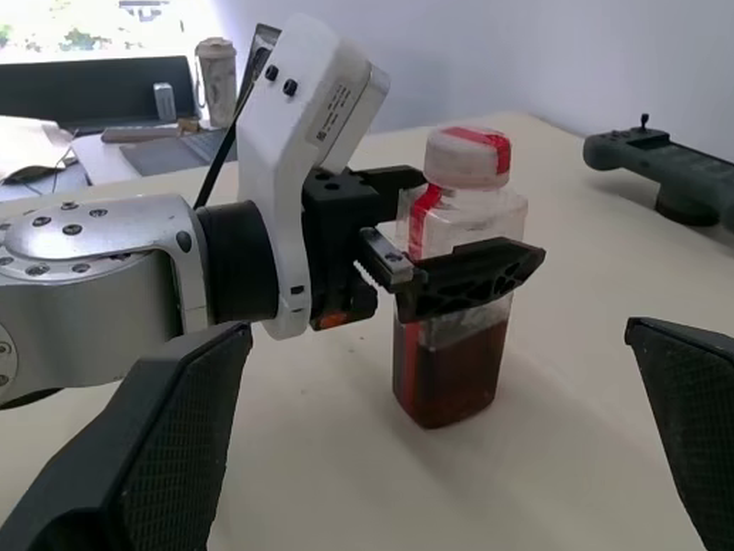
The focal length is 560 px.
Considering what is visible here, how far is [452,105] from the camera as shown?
96.2 cm

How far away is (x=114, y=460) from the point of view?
6.1cm

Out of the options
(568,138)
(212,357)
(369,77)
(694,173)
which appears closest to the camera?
(212,357)

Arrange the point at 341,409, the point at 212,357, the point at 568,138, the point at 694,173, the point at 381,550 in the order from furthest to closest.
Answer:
1. the point at 568,138
2. the point at 694,173
3. the point at 341,409
4. the point at 381,550
5. the point at 212,357

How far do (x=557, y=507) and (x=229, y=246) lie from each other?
7.78 inches

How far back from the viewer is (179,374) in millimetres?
75

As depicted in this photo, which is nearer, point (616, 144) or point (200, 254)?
point (200, 254)

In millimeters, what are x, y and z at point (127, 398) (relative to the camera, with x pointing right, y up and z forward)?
(-30, -15, 71)

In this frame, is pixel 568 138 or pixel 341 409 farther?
pixel 568 138

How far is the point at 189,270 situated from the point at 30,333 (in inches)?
2.02

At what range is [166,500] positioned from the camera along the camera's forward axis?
0.067m

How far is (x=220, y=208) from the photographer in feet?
0.707

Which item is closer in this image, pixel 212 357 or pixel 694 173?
pixel 212 357

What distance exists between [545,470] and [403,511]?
3.10 inches

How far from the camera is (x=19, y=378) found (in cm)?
17.9

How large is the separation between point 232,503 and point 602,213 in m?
0.448

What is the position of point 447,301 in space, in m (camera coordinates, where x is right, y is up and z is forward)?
(0.032, -0.010, 0.220)

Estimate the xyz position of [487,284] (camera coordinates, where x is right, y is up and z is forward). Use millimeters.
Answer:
(49, -4, 227)

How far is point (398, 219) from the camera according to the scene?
265 mm

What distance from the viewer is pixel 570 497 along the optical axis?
27.0 centimetres

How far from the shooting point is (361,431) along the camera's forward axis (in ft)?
1.011

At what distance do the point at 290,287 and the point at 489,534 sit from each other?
15.1 centimetres

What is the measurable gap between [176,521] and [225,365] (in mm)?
25
